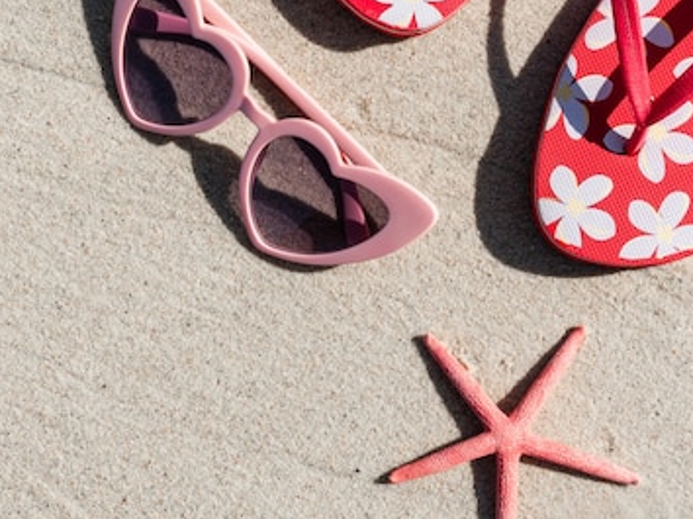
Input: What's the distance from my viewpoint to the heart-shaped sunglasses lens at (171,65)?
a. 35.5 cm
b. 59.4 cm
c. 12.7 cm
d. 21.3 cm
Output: b
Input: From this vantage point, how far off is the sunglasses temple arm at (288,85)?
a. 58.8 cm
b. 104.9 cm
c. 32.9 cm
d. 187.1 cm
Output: a
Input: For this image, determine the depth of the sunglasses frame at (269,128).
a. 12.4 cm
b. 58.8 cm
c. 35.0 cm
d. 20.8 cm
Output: b
